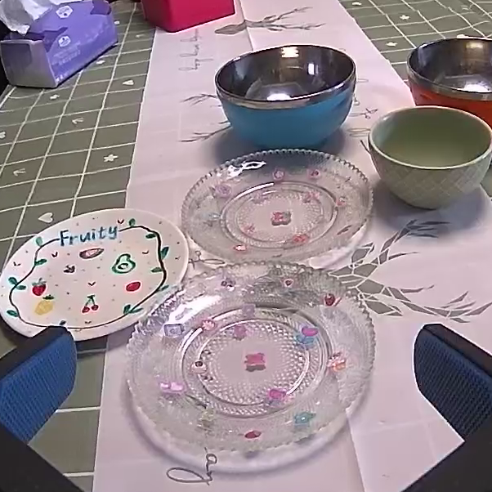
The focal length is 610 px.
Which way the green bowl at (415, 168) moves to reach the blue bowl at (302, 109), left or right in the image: left.
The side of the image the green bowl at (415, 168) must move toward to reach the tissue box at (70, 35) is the left.
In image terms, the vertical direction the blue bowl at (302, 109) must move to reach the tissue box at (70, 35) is up.
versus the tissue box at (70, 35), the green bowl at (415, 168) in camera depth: closer
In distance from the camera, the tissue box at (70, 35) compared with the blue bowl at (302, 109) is farther.
